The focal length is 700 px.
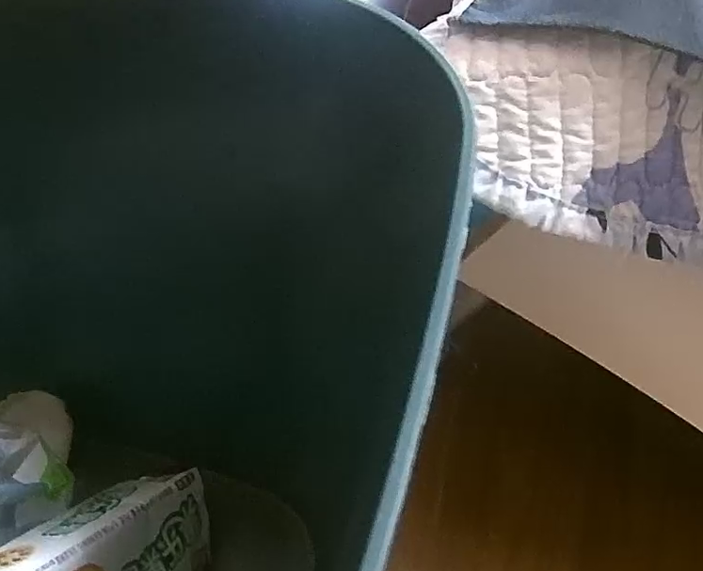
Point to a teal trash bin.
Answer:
(58,220)

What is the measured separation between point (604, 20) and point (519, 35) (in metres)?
0.040

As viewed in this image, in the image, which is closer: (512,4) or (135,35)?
(135,35)

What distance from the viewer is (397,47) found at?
0.151 m

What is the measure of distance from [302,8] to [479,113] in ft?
0.537

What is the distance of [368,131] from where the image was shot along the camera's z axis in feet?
0.542

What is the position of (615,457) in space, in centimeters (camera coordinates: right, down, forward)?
(26.2, 16.1, 64.6)

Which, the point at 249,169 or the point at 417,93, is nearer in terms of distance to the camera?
the point at 417,93

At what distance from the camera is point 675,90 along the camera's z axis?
0.283 metres

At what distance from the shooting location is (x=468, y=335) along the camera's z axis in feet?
2.046

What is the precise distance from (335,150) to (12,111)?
10.4 cm

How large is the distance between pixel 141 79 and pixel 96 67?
14 millimetres

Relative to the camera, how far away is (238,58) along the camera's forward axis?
17.2cm

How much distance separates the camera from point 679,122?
0.288 meters

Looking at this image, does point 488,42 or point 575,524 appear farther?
point 575,524

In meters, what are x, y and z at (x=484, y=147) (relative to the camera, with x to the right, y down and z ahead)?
(0.058, -0.063, 0.306)

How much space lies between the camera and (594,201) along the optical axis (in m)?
0.306

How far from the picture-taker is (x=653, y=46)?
26.8 cm
